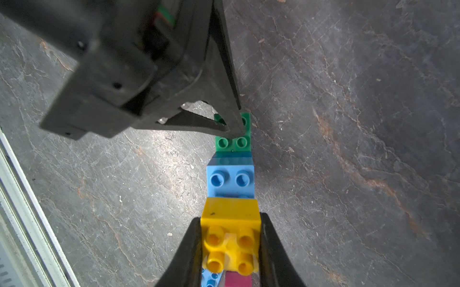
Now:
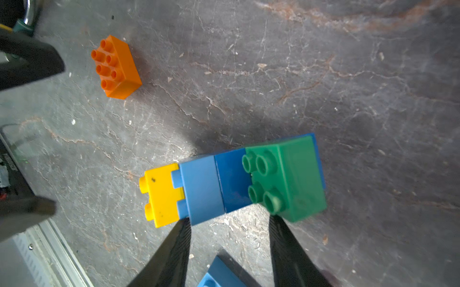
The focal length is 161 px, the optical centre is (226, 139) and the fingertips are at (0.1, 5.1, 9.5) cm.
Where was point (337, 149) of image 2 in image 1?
[299, 221]
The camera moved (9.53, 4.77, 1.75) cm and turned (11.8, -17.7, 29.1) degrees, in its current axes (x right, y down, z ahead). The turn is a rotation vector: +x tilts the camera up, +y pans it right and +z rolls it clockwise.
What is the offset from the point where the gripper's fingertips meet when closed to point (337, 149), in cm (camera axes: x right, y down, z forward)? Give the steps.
In image 1: (299, 221)
Lens distortion: small
Without the rotation = (299, 221) rotated by (-11.8, 17.7, -29.1) degrees = (446, 214)
Parallax in x = 446 - 337 = 109 px
Pixels from centre = 446 - 226 = 220 px
Depth = (focal length * move right - pixels from centre * move ahead) / parallax = (161 * 9.53 - 220 * 1.75) / 109 = (1534.33 - 385) / 109 = 1149.33 / 109 = 10.5 cm
Right of the camera = (x - centre x) * depth / focal length = (337 - 226) * 10.5 / 161 = 7.2 cm
Down from the camera = (y - centre y) * depth / focal length = (149 - 139) * 10.5 / 161 = 0.7 cm
From the fingertips = (right, down, depth) - fingertips = (7.2, 0.7, 10.5) - (0.1, 5.1, 9.5) = (7.1, -4.4, 1.0) cm
Would closing now pinch that exact spot? no
